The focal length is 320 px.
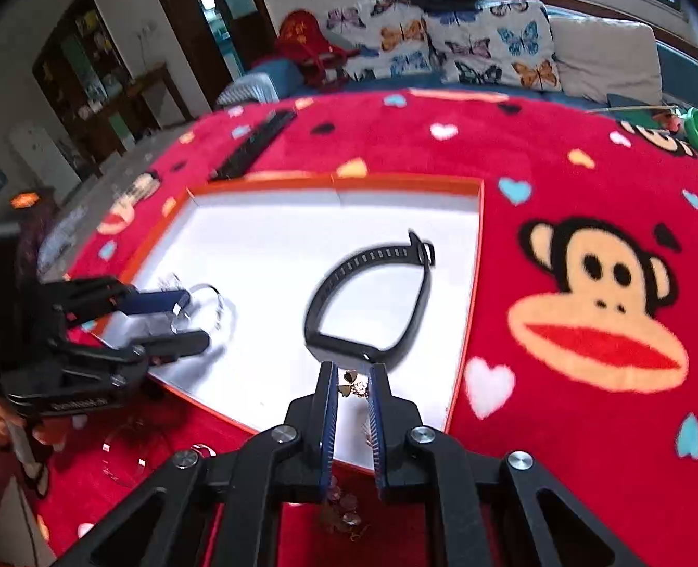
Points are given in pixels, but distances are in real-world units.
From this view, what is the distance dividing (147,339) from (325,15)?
171.0 centimetres

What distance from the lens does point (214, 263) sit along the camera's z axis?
259mm

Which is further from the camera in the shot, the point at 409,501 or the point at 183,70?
the point at 183,70

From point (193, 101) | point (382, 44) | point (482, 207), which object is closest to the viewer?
point (482, 207)

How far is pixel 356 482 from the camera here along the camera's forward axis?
0.450ft

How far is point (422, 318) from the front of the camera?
0.591 feet

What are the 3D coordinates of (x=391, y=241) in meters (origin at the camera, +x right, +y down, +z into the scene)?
(0.029, -0.029, 0.221)

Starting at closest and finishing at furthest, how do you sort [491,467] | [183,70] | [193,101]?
[491,467] → [183,70] → [193,101]

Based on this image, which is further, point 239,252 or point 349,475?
point 239,252

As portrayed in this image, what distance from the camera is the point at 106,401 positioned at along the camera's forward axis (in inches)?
4.70

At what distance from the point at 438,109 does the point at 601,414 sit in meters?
0.348

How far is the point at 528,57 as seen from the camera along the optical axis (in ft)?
3.160

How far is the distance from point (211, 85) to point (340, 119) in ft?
7.966

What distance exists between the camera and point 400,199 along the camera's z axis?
231 mm

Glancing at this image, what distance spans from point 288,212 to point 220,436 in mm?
187

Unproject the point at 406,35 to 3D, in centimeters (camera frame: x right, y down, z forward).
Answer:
(27.0, -117.3, 115.6)

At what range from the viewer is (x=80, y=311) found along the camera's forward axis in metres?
0.163

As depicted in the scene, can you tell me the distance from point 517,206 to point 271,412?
0.223 meters

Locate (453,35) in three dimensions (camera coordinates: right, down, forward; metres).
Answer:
(0.466, -1.121, 1.065)

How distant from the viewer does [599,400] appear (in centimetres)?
12.5

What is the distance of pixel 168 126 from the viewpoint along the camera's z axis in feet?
7.805

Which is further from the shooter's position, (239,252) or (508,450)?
(239,252)

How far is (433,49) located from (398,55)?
176mm
